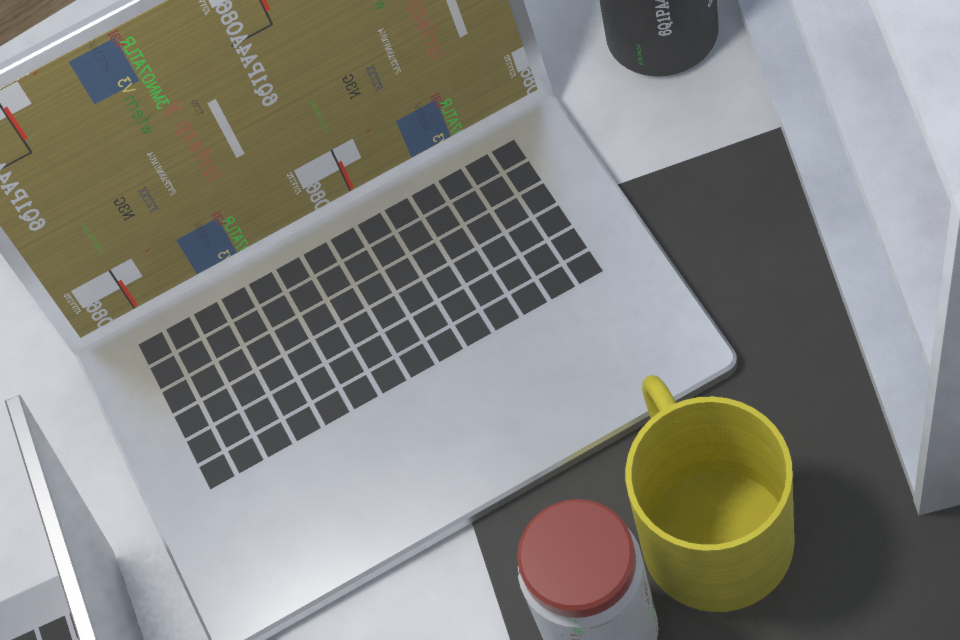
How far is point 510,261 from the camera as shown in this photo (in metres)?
1.08

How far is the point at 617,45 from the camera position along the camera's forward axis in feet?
3.68

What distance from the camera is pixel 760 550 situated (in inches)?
35.55

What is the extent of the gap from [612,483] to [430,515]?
4.10 inches

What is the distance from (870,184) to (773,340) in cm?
17.3

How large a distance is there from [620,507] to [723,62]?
306 mm

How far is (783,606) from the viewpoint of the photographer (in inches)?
37.92

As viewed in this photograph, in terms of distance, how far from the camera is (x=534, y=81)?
111.4 cm

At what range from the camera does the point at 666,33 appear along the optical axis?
42.91 inches

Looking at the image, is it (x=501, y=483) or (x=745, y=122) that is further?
(x=745, y=122)

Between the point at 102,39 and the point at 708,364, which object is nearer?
the point at 102,39

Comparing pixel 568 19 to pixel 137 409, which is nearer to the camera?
pixel 137 409

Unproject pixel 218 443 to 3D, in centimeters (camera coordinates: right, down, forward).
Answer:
(-15.3, 7.2, 105.2)

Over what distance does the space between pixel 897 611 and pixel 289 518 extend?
340 millimetres

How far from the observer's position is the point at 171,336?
1090 millimetres

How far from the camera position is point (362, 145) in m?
1.09

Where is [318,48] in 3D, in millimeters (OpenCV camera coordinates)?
(-92, -155, 1025)
